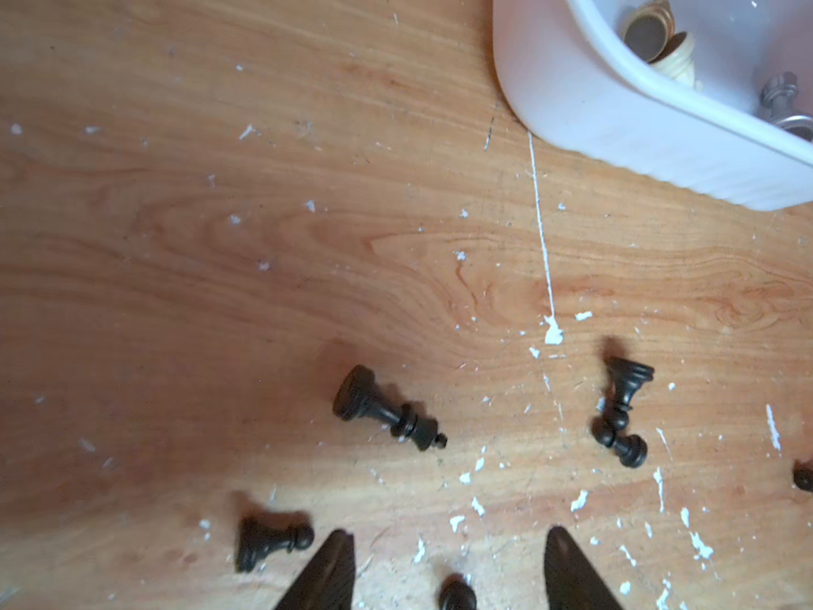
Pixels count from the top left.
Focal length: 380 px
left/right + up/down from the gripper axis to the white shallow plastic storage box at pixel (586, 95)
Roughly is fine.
right 2in, then up 4in
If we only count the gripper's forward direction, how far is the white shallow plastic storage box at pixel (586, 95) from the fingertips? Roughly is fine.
4in
